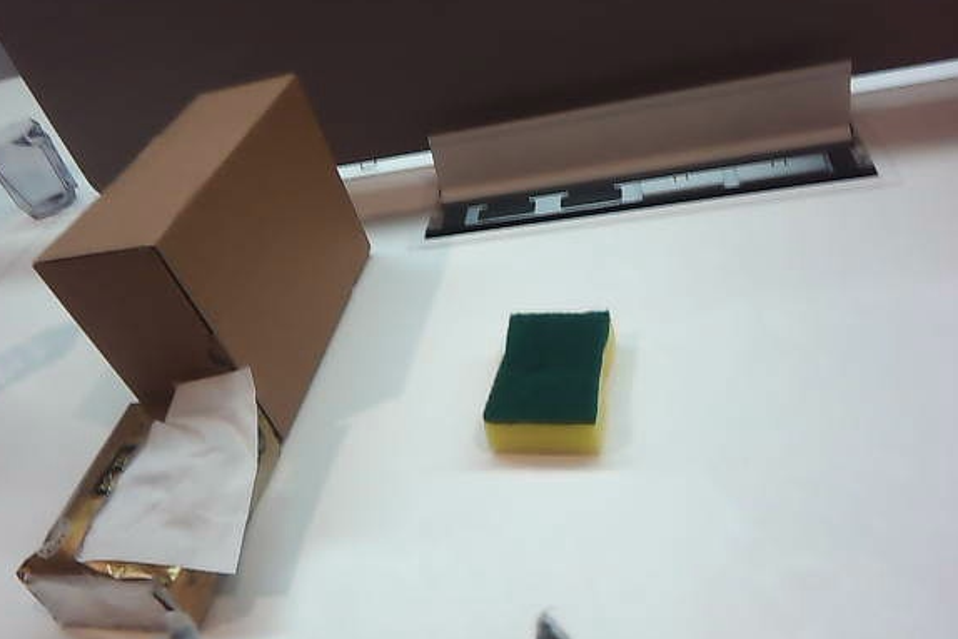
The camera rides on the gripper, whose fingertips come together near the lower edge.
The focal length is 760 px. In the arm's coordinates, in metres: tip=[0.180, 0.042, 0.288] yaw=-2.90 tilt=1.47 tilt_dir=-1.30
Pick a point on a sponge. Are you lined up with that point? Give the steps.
Sponge: pixel (544, 399)
Spot straight below the gripper: below the image
Error right in the image ~ 0.005 m
Error up in the image ~ 0.292 m
Image right, in the arm's axes = (cos(yaw), sin(yaw)) = (cos(-2.90), sin(-2.90)) = (-0.971, -0.239)
Image up, in the arm's axes = (-sin(yaw), cos(yaw)) = (0.239, -0.971)
Move = error right * image right + error up * image up = 0.005 * (-0.971, -0.239) + 0.292 * (0.239, -0.971) = (0.065, -0.285) m
New position = tip + move = (0.180, 0.042) + (0.065, -0.285) = (0.245, -0.243) m
Distance to move = sqrt(0.065**2 + (-0.285)**2) = 0.292 m
Lined up (within 0.02 m)? 0.292 >= 0.02, so no
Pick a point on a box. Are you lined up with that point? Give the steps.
Box: pixel (216, 261)
Spot straight below the gripper: below the image
Error right in the image ~ -0.178 m
Error up in the image ~ 0.350 m
Image right, in the arm's axes = (cos(yaw), sin(yaw)) = (cos(-2.90), sin(-2.90)) = (-0.971, -0.239)
Image up, in the arm's axes = (-sin(yaw), cos(yaw)) = (0.239, -0.971)
Move = error right * image right + error up * image up = -0.178 * (-0.971, -0.239) + 0.350 * (0.239, -0.971) = (0.256, -0.297) m
New position = tip + move = (0.180, 0.042) + (0.256, -0.297) = (0.436, -0.255) m
Distance to move = sqrt(0.256**2 + (-0.297)**2) = 0.392 m
Lined up (within 0.02 m)? 0.392 >= 0.02, so no
